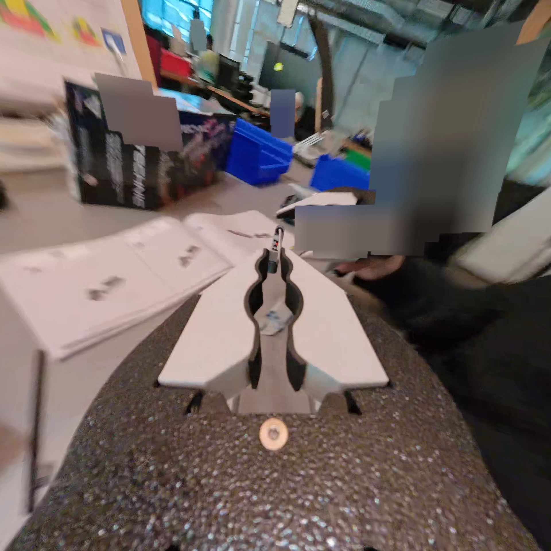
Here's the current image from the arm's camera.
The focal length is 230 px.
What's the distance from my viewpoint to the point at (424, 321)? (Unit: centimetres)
32.8cm
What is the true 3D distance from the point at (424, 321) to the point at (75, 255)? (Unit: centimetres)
43.8cm
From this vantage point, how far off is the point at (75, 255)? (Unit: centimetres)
24.4cm
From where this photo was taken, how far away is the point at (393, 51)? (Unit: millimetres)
4965mm
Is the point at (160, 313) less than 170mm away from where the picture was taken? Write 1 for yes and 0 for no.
0
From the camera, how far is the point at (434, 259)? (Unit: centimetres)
103.6cm
